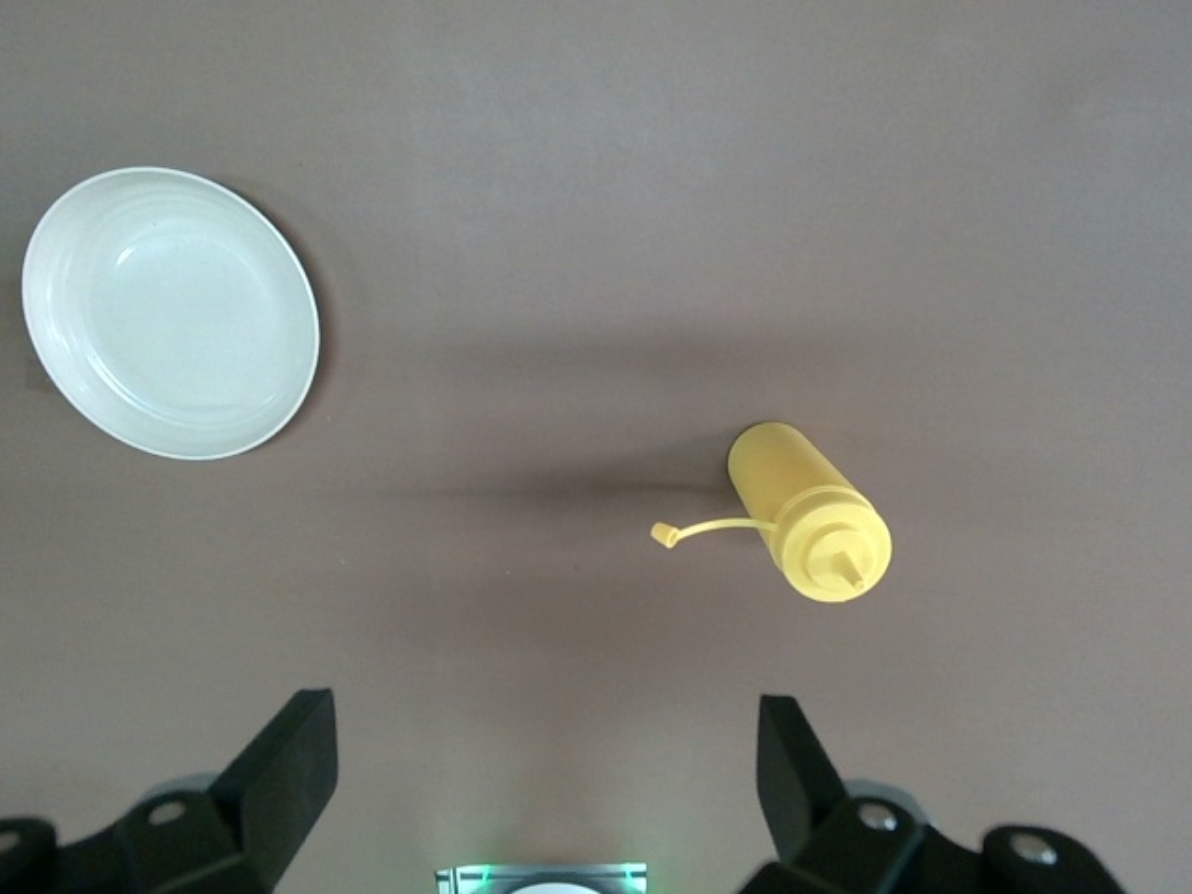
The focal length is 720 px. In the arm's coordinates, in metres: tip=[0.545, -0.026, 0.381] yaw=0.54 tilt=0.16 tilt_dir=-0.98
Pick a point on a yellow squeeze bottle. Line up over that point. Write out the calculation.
Yellow squeeze bottle: pixel (826, 535)
Where the gripper would land: (575, 390)
Offset right in the picture: about 0.135 m
Offset up in the picture: about -0.048 m
Picture right, in the arm's axes = (cos(yaw), sin(yaw)) = (cos(0.54), sin(0.54)) = (0.858, 0.514)
Picture up, in the arm's axes = (-sin(yaw), cos(yaw)) = (-0.514, 0.858)
Move = offset right * picture right + offset up * picture up = 0.135 * (0.858, 0.514) + (-0.048) * (-0.514, 0.858) = (0.141, 0.028) m
Target = tip + move = (0.545, -0.026) + (0.141, 0.028) = (0.686, 0.002) m
Distance to move = sqrt(0.141^2 + 0.028^2) = 0.144 m
Already lined up (within 0.02 m)? 0.144 >= 0.02, so no
